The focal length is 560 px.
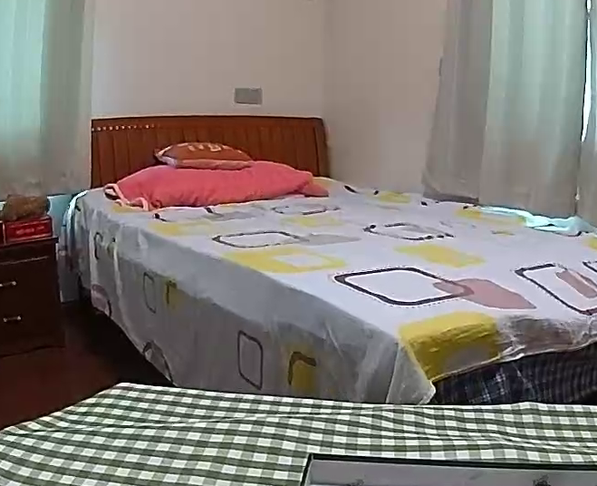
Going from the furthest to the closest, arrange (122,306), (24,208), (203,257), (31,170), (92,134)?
(92,134), (31,170), (24,208), (122,306), (203,257)

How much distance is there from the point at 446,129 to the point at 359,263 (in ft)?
4.819

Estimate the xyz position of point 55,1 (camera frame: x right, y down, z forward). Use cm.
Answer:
(-111.1, -117.8, 225.0)

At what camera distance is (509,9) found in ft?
6.817

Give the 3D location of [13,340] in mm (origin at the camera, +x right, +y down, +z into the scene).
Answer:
(-1206, 362, 2095)

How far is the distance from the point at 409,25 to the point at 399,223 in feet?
4.588

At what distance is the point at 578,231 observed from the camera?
1.951 metres

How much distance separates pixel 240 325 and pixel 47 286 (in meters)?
1.357

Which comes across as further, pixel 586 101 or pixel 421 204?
pixel 421 204

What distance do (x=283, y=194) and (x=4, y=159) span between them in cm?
129.7

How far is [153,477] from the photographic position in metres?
0.544

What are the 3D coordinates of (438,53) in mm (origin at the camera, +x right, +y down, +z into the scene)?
(670, -951, 2569)

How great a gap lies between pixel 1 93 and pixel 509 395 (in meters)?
2.367

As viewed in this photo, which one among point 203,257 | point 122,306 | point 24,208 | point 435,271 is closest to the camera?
point 435,271

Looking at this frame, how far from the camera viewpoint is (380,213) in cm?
211.7

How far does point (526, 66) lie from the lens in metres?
2.063

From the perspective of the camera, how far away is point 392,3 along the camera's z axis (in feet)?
9.126

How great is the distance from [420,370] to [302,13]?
9.364 feet

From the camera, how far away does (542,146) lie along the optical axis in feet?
6.667

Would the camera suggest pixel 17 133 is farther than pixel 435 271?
Yes

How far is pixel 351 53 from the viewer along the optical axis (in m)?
3.071

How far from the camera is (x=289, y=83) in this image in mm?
3185

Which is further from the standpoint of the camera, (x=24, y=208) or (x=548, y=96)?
(x=24, y=208)
